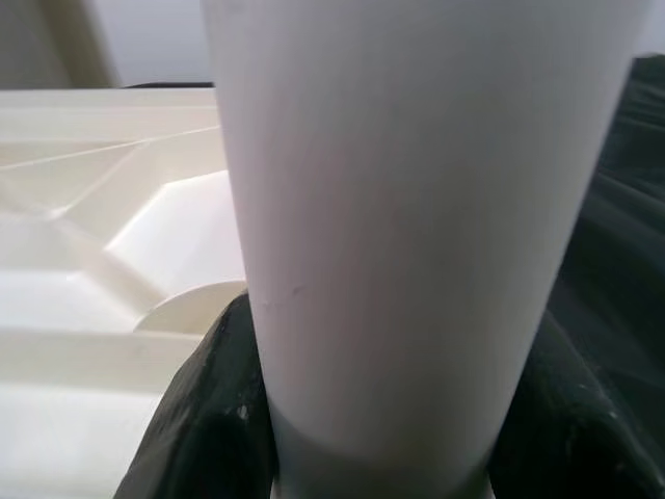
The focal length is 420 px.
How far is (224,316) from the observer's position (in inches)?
2.81

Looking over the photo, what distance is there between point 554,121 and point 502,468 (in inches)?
1.91

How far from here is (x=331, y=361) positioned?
5.2 cm

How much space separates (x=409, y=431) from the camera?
0.178ft

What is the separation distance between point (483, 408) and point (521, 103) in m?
0.038

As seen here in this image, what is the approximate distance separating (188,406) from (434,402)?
32 millimetres

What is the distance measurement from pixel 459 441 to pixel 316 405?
0.065ft

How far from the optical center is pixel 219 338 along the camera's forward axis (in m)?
0.066

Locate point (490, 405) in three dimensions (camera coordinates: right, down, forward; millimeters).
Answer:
(21, 21, 55)

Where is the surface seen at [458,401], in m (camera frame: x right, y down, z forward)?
(0.016, 0.020, 0.053)

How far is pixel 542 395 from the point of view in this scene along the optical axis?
5.5cm

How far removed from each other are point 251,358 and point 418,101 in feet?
0.137

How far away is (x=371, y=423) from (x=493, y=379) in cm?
1.7

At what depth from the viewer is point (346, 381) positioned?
0.172ft

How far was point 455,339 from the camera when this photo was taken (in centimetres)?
5.1

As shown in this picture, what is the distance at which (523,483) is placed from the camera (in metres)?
0.058

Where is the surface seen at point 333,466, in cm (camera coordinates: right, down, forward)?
(0.0, 3.1, 5.9)

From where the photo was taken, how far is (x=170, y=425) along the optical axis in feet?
0.181
